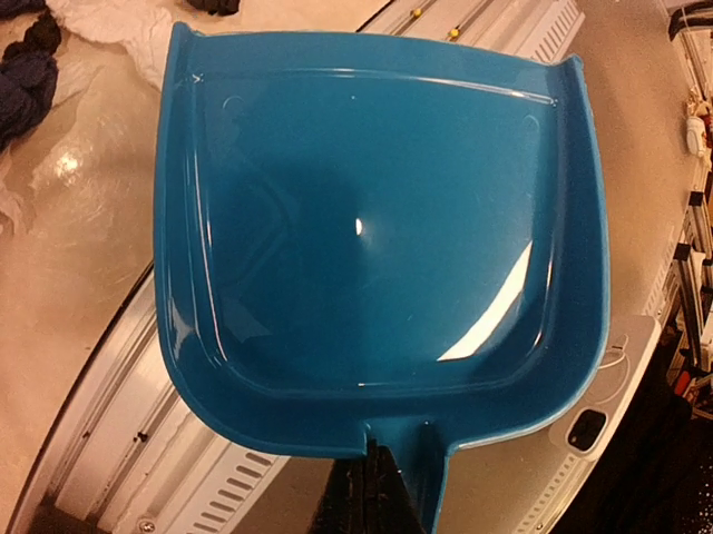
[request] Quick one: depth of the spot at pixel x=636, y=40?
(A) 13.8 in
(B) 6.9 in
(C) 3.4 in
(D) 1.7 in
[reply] (A)
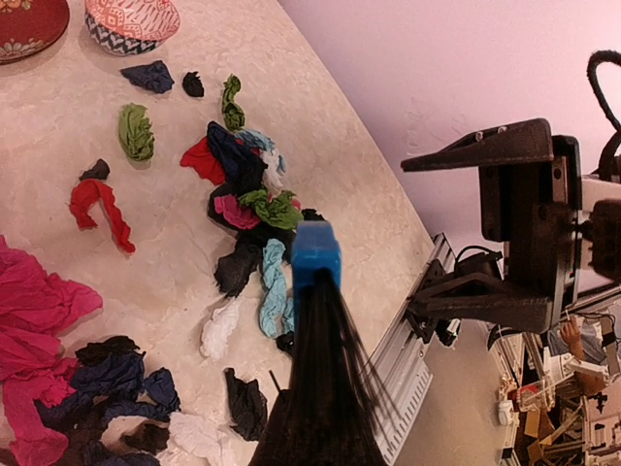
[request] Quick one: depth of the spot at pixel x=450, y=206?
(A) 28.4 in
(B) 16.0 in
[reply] (A)
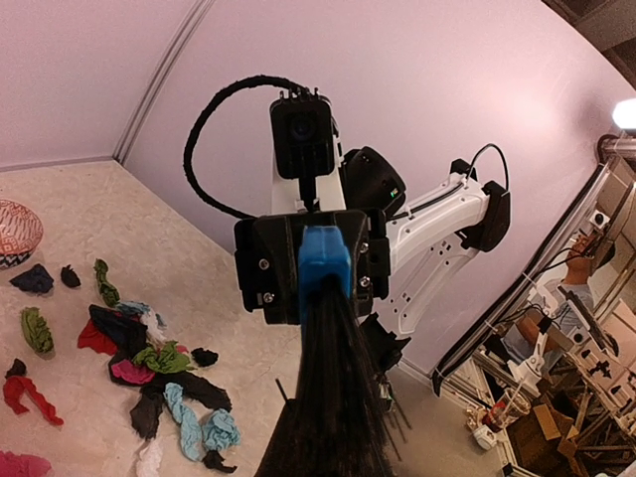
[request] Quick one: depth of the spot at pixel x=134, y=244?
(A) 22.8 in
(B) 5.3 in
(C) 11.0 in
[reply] (A)
